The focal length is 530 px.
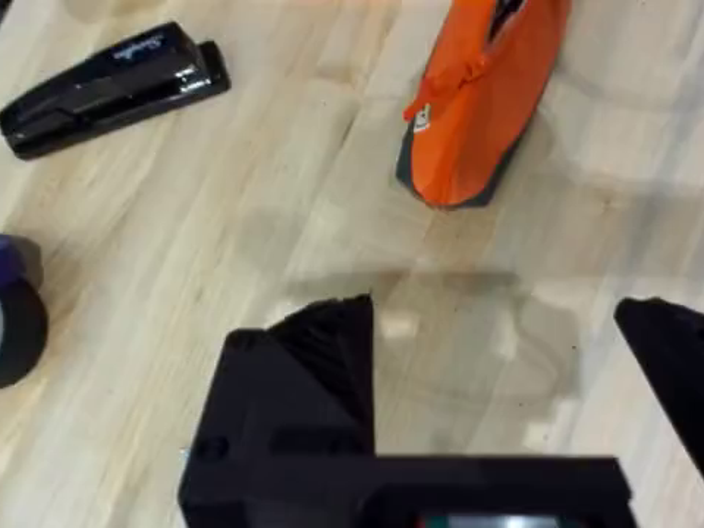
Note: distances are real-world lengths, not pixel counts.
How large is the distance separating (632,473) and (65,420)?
430 millimetres

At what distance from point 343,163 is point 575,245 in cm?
19.1

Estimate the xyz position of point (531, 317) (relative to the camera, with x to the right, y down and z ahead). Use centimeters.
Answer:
(13.6, 4.1, 39.9)

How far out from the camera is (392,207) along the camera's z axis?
0.420 metres

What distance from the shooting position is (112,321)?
0.429 metres

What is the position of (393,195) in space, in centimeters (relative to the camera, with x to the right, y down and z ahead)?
(3.3, -5.4, 42.1)

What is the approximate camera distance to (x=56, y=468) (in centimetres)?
41.8

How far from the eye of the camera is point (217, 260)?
1.403 feet

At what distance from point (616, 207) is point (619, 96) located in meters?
0.090

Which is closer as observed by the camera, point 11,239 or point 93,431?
point 93,431

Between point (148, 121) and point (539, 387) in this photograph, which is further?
point (148, 121)

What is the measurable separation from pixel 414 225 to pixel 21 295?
0.303m

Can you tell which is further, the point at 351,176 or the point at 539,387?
the point at 351,176

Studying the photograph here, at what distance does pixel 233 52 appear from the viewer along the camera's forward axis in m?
0.450

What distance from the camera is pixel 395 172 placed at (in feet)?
1.390

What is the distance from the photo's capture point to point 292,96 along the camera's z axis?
1.443ft

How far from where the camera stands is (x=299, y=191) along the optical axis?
0.429 metres

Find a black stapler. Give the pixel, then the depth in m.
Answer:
(115, 88), 0.409 m
